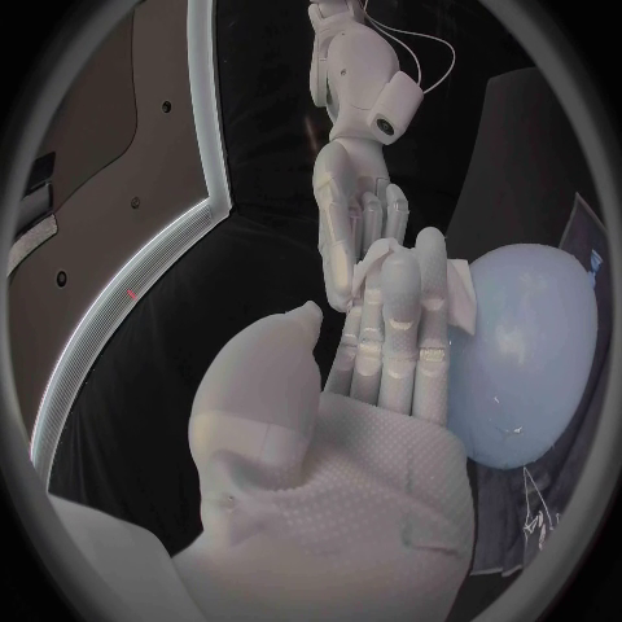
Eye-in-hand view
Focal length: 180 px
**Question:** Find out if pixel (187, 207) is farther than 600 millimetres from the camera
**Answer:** Yep.

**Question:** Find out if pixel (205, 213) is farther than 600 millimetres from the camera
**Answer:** Yep.

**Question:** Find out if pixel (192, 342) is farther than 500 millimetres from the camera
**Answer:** Yep.

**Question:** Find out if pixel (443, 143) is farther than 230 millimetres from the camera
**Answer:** Yep.

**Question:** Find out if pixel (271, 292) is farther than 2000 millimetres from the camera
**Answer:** Nope.

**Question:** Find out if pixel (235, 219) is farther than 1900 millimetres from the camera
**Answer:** Nope.

